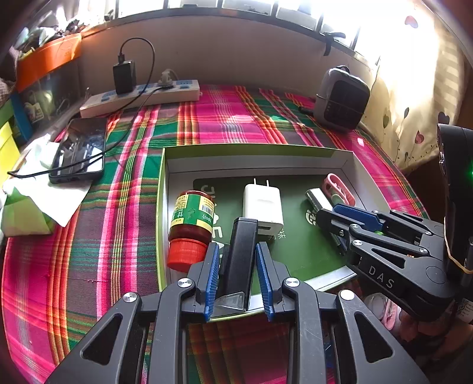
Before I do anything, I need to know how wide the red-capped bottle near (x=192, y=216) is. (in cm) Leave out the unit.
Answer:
2.8
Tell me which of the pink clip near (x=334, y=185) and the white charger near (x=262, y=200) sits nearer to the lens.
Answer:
white charger
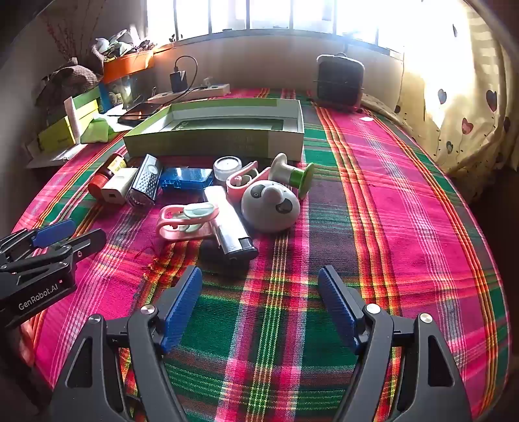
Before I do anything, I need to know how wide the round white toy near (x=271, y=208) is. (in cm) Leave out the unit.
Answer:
4.3
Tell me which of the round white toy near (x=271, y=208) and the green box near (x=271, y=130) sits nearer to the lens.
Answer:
round white toy
